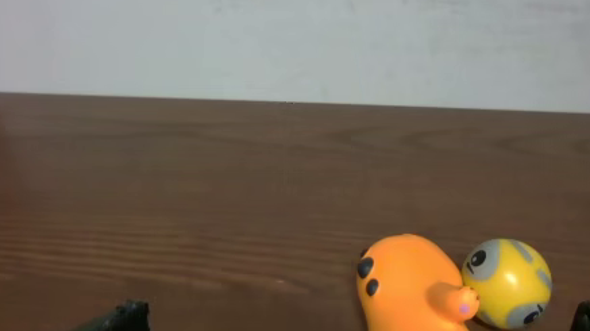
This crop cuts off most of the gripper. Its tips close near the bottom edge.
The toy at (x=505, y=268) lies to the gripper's right.
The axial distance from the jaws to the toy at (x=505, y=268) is 15 cm.
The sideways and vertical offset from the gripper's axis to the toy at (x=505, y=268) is 10 cm right and 11 cm down.
